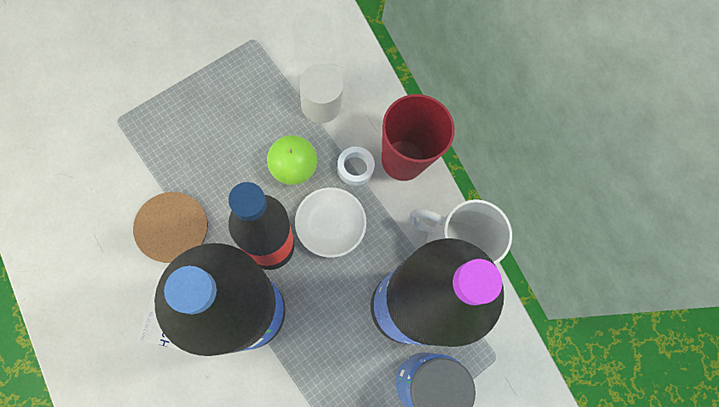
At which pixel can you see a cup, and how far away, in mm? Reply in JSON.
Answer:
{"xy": [415, 136], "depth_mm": 687}

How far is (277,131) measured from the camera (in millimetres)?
698

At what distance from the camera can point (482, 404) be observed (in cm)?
63.4

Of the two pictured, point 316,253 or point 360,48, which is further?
point 360,48

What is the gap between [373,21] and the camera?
1585 mm

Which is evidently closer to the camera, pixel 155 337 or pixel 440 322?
pixel 440 322

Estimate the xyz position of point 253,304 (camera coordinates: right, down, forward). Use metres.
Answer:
(-0.080, 0.077, 0.398)

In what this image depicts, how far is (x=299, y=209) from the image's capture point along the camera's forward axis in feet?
2.152

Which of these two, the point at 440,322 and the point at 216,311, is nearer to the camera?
the point at 216,311

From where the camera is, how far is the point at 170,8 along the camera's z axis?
28.87 inches

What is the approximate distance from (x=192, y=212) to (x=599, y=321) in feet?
3.872

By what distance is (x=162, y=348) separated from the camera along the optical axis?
62.1 centimetres

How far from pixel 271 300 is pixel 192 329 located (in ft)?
0.288

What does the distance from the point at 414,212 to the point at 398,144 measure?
0.129 m

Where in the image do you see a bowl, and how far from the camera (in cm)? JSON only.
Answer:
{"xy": [331, 222], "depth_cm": 66.9}

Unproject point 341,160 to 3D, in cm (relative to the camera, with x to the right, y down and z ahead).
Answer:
(-2.3, -5.5, 67.4)

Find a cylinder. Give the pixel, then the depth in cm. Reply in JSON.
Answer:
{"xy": [320, 92], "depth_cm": 65.0}

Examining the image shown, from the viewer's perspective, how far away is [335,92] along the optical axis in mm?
651

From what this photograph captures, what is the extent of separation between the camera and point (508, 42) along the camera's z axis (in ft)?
3.361

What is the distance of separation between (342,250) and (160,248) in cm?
22.4
